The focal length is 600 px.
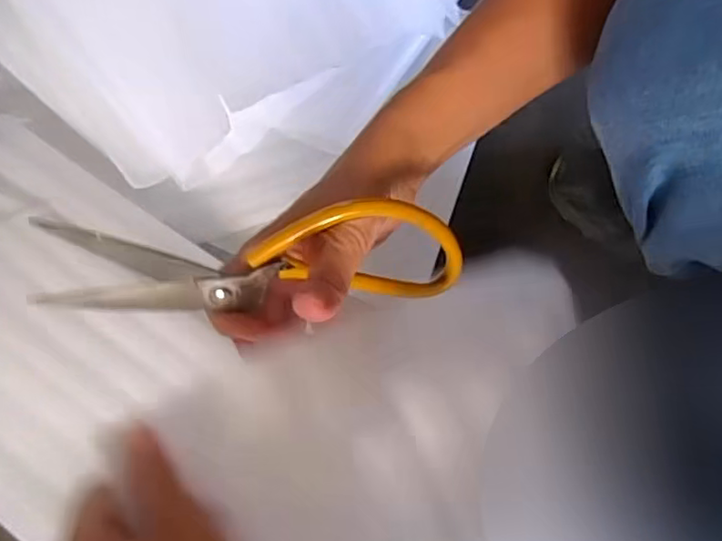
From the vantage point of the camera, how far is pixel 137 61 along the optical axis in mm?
544

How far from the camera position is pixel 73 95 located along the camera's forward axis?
53.3 centimetres

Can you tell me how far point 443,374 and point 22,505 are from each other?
380 millimetres

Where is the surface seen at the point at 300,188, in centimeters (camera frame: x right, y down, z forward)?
(-6.1, -7.9, 58.8)

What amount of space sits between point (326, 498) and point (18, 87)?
542mm

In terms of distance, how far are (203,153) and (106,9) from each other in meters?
0.148

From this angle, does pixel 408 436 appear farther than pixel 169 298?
No

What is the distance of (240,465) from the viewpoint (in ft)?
0.812

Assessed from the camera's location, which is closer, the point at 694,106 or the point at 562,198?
the point at 694,106

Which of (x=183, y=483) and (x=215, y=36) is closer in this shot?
(x=183, y=483)

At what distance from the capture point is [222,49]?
568 millimetres

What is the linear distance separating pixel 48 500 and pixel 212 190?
305mm

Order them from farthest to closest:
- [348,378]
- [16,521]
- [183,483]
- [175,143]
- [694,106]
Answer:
[175,143], [16,521], [348,378], [183,483], [694,106]

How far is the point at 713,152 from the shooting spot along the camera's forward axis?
213mm

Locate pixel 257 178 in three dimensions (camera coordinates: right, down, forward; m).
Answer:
(-0.103, -0.088, 0.583)

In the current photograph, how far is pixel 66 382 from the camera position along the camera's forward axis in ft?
1.499

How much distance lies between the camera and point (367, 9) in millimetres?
593

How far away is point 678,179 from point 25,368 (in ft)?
1.509

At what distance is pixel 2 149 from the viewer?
1.695ft

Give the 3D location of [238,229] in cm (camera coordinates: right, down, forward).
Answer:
(-12.1, -3.9, 58.0)

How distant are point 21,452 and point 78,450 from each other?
0.152ft

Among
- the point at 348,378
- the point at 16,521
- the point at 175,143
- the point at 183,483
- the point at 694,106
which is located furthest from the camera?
the point at 175,143

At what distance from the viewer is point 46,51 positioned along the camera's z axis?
52.3 cm
